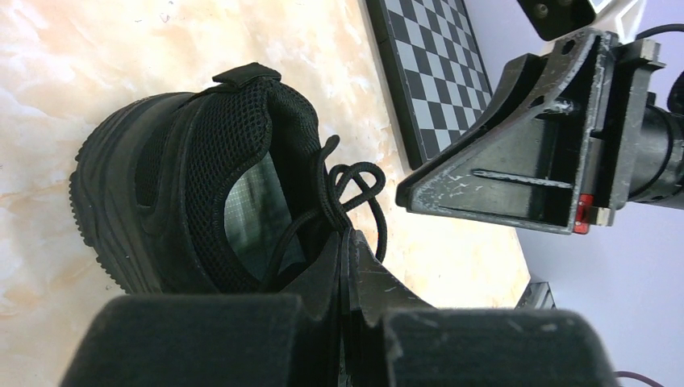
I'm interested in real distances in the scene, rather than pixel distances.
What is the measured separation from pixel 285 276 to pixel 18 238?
0.120 m

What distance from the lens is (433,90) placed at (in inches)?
17.40

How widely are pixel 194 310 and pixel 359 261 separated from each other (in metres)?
0.075

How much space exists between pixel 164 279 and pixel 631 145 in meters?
0.217

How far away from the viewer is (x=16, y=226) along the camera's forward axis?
15.0 cm

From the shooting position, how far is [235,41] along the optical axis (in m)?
0.258

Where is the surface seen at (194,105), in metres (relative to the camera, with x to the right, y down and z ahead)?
(-0.053, -0.031, 0.120)

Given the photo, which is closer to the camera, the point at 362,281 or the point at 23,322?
the point at 362,281

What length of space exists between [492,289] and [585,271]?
263mm

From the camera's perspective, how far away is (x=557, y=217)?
17.1 cm

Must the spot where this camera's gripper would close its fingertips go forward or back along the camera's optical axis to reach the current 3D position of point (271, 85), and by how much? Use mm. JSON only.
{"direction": "back", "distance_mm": 31}

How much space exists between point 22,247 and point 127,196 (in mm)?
61

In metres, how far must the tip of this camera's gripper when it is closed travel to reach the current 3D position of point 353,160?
0.184

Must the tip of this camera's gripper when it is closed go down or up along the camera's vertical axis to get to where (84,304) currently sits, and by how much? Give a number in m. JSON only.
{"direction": "down", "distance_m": 0.032}

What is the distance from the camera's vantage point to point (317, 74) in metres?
0.317

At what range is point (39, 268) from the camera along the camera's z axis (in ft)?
0.499

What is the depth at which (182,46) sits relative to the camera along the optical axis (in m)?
0.226

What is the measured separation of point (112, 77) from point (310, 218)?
14.5cm

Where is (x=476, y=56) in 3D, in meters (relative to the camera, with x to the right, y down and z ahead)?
(0.225, -0.240, 0.606)

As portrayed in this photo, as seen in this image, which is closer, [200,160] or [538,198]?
[200,160]

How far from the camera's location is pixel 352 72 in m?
0.359

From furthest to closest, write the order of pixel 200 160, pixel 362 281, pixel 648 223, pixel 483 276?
pixel 648 223 → pixel 483 276 → pixel 200 160 → pixel 362 281

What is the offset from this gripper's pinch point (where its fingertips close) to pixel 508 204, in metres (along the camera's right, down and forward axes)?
(0.081, -0.014, 0.027)

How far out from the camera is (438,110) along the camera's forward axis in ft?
1.442

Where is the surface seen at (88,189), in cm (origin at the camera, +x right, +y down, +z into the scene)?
(-11.3, -0.2, 15.1)

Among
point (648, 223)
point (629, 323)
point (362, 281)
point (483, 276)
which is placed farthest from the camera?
point (629, 323)
